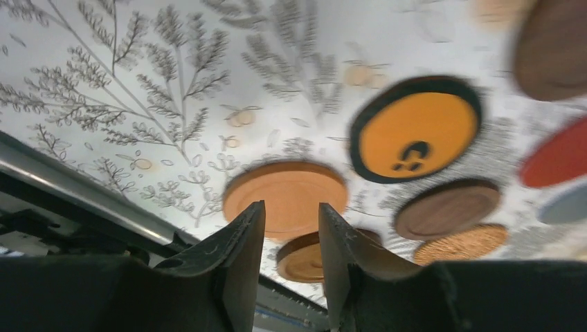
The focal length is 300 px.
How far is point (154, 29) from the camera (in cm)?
11.5
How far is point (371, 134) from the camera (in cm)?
17.1
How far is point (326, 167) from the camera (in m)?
0.195
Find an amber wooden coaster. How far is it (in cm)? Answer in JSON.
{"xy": [296, 185], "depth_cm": 19.5}
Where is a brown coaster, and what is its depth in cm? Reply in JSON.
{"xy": [457, 203], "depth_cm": 24.0}
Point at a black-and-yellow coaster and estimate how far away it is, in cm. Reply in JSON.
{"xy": [414, 129], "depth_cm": 17.1}
